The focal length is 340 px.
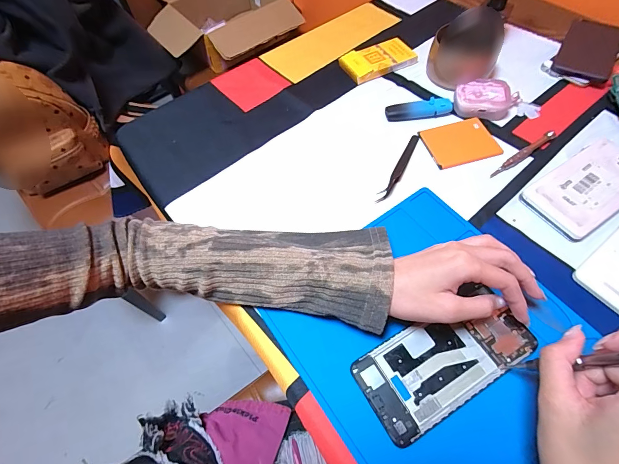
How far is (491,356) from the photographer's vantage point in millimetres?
287

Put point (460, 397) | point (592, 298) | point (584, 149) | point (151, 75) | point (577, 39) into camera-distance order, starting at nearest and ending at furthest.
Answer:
1. point (460, 397)
2. point (592, 298)
3. point (584, 149)
4. point (577, 39)
5. point (151, 75)

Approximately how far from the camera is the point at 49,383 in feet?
3.399

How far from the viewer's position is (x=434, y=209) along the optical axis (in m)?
0.371

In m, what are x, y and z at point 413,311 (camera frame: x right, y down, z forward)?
(0.084, 0.064, 0.272)

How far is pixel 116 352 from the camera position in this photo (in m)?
1.088

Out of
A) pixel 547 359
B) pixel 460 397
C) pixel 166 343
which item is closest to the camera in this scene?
pixel 547 359

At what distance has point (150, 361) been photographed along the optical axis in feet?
3.516

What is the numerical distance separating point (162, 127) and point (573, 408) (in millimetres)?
515

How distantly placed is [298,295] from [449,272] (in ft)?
0.418

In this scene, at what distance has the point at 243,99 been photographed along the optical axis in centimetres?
48.9

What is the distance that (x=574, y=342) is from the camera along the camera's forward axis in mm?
226

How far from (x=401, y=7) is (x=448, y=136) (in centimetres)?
32.2

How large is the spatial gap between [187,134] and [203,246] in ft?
0.733

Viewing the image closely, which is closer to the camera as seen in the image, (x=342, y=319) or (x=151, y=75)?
(x=342, y=319)

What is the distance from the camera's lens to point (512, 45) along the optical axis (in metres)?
0.511

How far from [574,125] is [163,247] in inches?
19.66

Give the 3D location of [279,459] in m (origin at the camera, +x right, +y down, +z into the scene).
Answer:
(-0.037, 0.278, 0.413)

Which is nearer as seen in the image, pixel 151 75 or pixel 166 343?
pixel 151 75

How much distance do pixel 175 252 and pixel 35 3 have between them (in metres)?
0.775

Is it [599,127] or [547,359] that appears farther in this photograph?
[599,127]

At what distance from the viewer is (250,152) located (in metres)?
0.430

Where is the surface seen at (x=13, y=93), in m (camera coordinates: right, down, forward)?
(-0.577, -0.271, 0.660)
